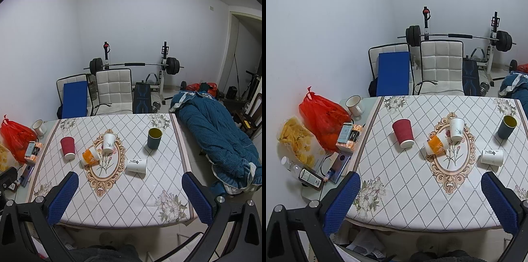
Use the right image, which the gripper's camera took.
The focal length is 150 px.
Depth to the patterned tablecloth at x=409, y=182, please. 0.55 metres
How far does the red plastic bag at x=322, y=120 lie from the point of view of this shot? 0.66 metres
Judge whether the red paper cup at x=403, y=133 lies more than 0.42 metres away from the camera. yes
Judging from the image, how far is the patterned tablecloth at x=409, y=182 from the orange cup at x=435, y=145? 0.18 metres
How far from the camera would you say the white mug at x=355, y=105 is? 0.78 metres
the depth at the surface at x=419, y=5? 1.53 metres
